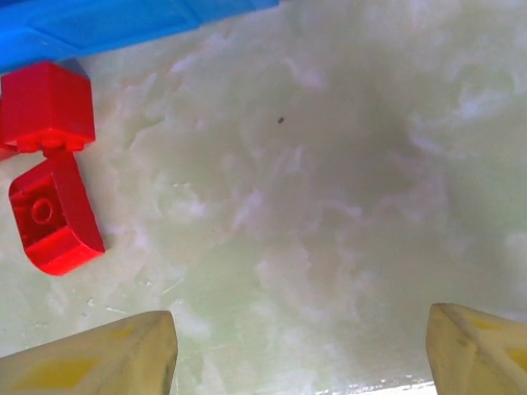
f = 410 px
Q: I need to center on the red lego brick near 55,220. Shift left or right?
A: left
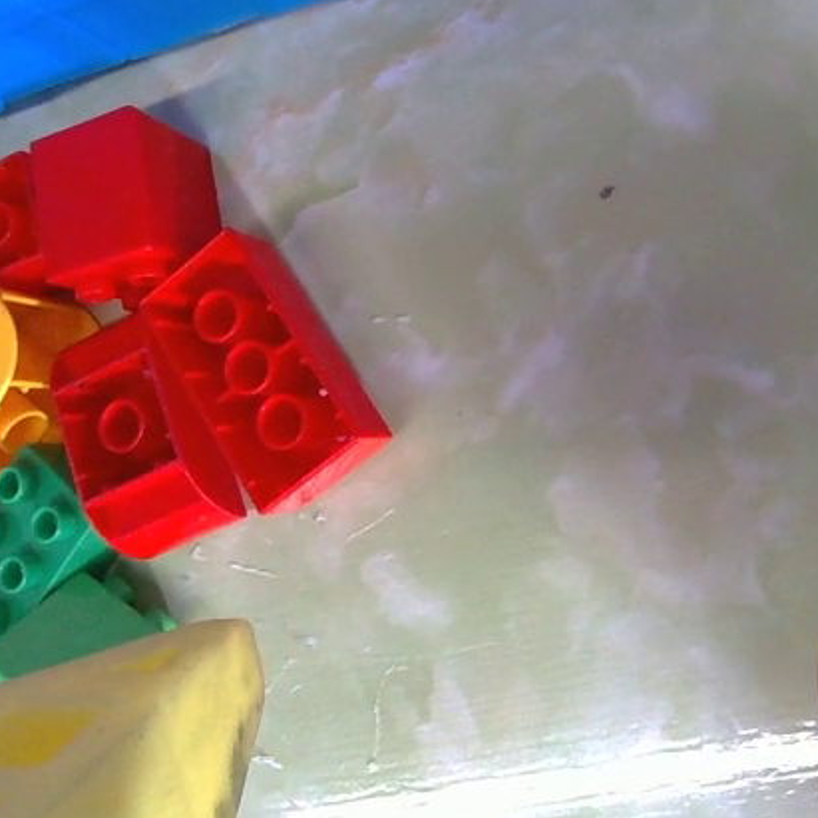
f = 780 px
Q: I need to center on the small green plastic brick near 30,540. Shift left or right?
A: left
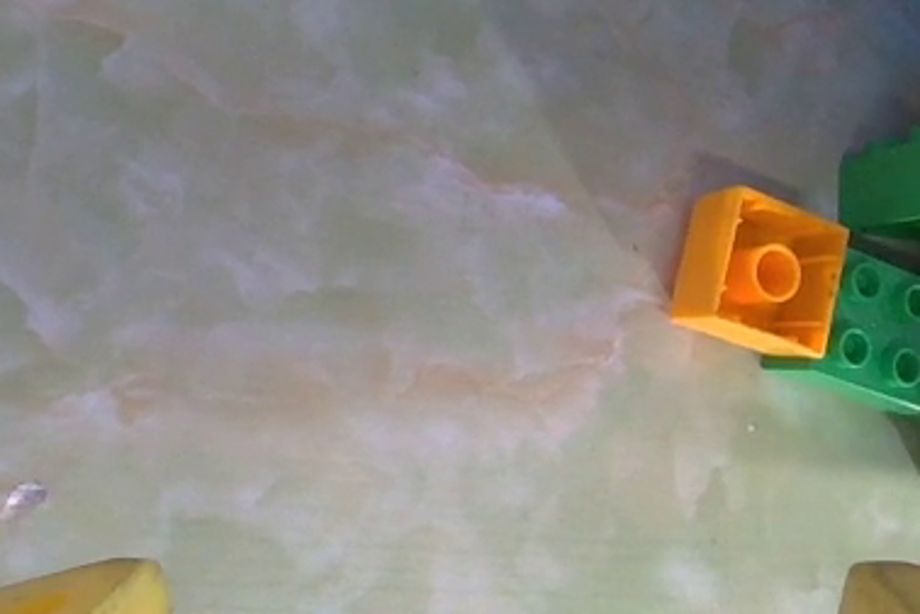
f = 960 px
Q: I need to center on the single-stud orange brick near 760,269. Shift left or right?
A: right
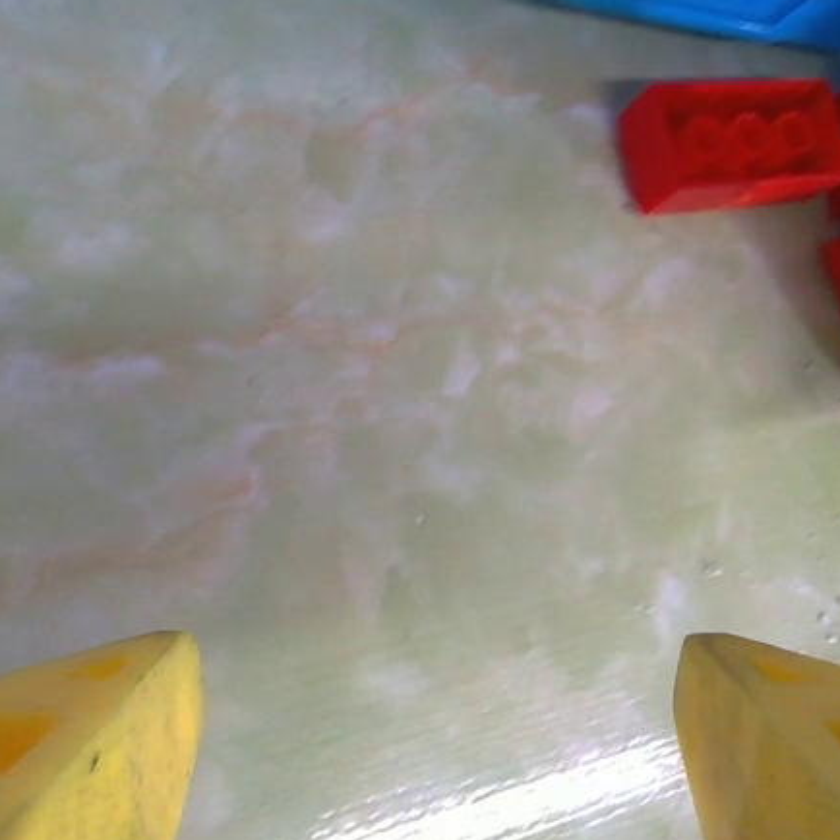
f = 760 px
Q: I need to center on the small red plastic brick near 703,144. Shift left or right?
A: right
